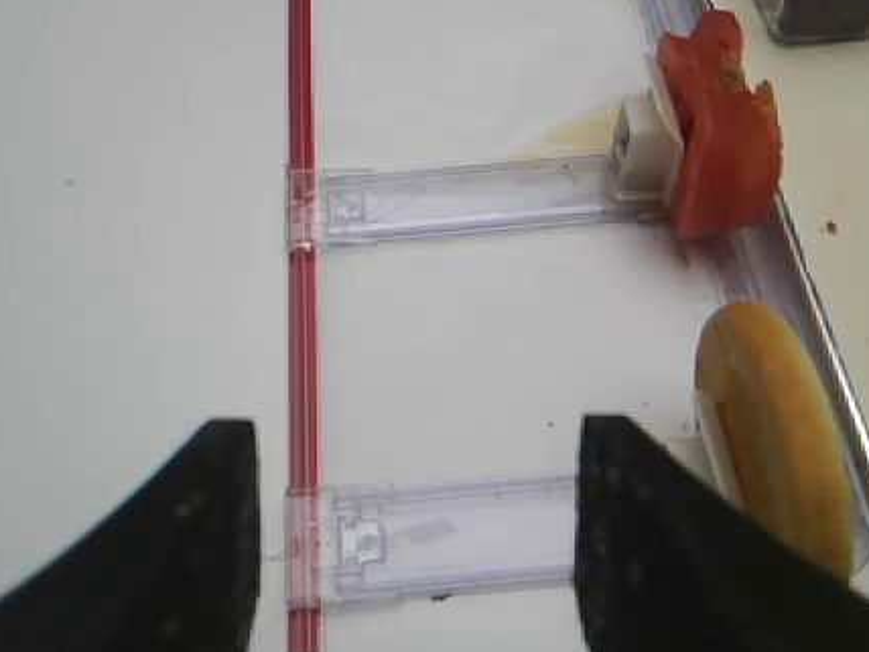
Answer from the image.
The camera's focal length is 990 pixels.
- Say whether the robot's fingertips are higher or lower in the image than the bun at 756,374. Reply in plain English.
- The robot's fingertips are lower in the image.
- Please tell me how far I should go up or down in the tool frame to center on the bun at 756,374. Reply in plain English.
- The up/down move of the end effector in its own frame that lines it up with the bun at 756,374 is 0.056 metres down.
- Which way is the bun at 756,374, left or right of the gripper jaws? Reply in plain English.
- The lateral correction needed for the bun at 756,374 is to the right.
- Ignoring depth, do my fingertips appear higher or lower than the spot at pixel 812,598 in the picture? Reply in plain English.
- In the picture, the fingertips appear higher than the spot at pixel 812,598.
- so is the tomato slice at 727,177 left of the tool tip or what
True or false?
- False.
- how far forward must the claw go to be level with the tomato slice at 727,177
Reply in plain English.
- The approach-axis offset between the TCP and the tomato slice at 727,177 is 0.233 metres.
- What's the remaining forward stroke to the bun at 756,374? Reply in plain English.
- In the gripper's forward direction, the gap from the tips to the bun at 756,374 measures 0.133 metres.
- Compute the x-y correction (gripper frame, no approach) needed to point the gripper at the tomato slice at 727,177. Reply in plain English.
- To center the tomato slice at 727,177 on the tool axis, the gripper moves 0.112 metres right and 0.032 metres down.
